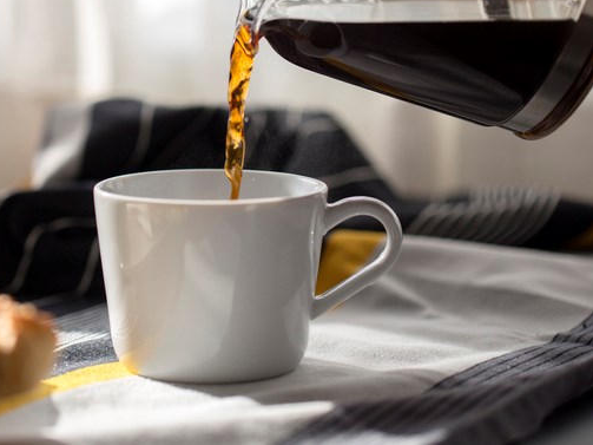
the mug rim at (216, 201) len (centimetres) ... 8.7
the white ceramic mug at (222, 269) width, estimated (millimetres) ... 76
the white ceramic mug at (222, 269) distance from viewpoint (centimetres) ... 61.0
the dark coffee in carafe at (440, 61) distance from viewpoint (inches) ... 24.7
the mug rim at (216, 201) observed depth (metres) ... 0.627
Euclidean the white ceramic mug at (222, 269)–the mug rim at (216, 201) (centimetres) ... 2.9
